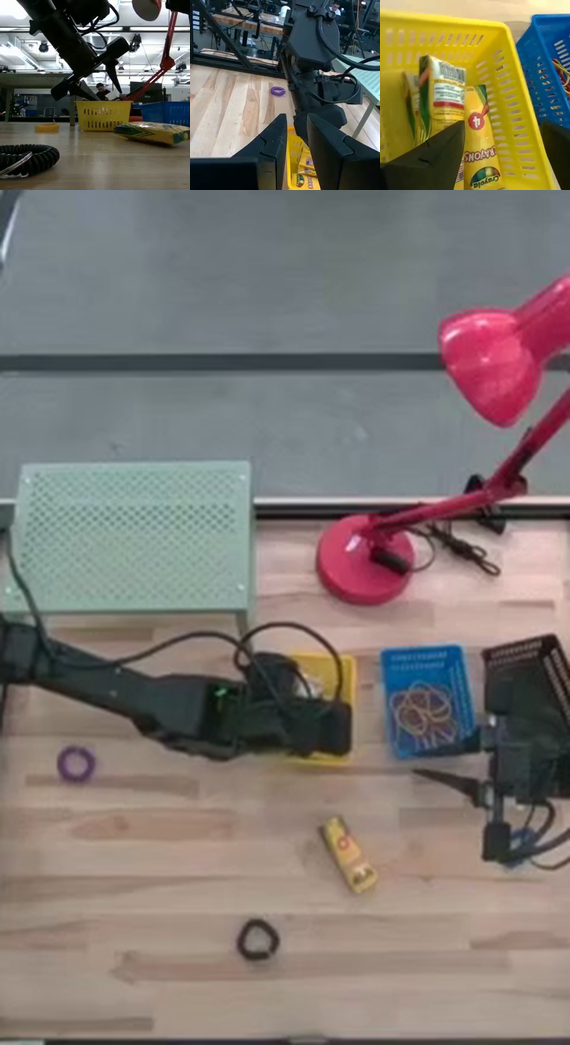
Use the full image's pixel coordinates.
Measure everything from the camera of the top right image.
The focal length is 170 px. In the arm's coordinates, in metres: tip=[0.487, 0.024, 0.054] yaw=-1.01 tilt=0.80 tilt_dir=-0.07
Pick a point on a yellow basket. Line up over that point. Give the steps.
Yellow basket: at (515, 105)
Going straight down, the gripper lands at: (474, 130)
Gap right in the image ~ 0.030 m
Gap up in the image ~ 0.021 m
Image right, in the arm's axes = (cos(yaw), sin(yaw)) = (cos(-1.01), sin(-1.01)) = (0.532, -0.847)
Image up, in the arm's axes = (-sin(yaw), cos(yaw)) = (0.847, 0.532)
Move = gap right * image right + gap up * image up = 0.030 * (0.532, -0.847) + 0.021 * (0.847, 0.532) = (0.034, -0.014) m
New position = tip + move = (0.487, 0.024) + (0.034, -0.014) = (0.521, 0.010) m
Length of the move = sqrt(0.034**2 + (-0.014)**2) = 0.037 m
Lined up before moving (within 0.02 m)? 0.037 >= 0.02, so no
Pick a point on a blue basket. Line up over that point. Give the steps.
Blue basket: at (567, 47)
Going straight down, the gripper lands at: (474, 130)
Gap right in the image ~ 0.148 m
Gap up in the image ~ 0.125 m
Image right, in the arm's axes = (cos(yaw), sin(yaw)) = (cos(-1.01), sin(-1.01)) = (0.532, -0.847)
Image up, in the arm's axes = (-sin(yaw), cos(yaw)) = (0.847, 0.532)
Move = gap right * image right + gap up * image up = 0.148 * (0.532, -0.847) + 0.125 * (0.847, 0.532) = (0.185, -0.059) m
New position = tip + move = (0.487, 0.024) + (0.185, -0.059) = (0.672, -0.035) m
Length of the move = sqrt(0.185**2 + (-0.059)**2) = 0.194 m
Lined up before moving (within 0.02 m)? 0.194 >= 0.02, so no
